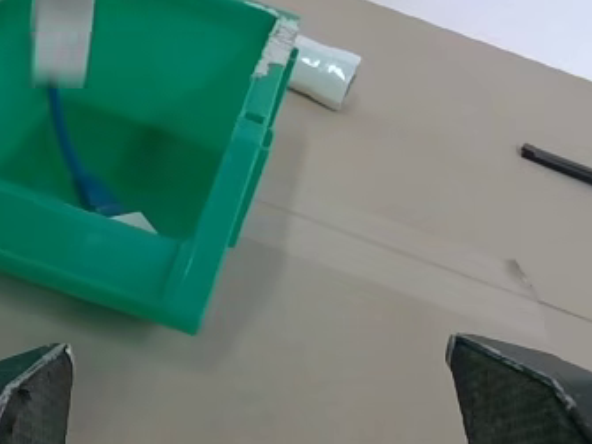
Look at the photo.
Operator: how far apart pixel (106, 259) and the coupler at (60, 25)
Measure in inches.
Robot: 3.6 in.
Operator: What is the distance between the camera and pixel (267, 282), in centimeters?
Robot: 29.7 cm.
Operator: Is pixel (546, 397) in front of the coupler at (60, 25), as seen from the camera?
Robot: Yep.
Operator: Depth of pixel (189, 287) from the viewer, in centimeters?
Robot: 22.3 cm.
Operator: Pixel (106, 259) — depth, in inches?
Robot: 8.8 in.
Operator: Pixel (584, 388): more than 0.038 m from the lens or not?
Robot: Yep.
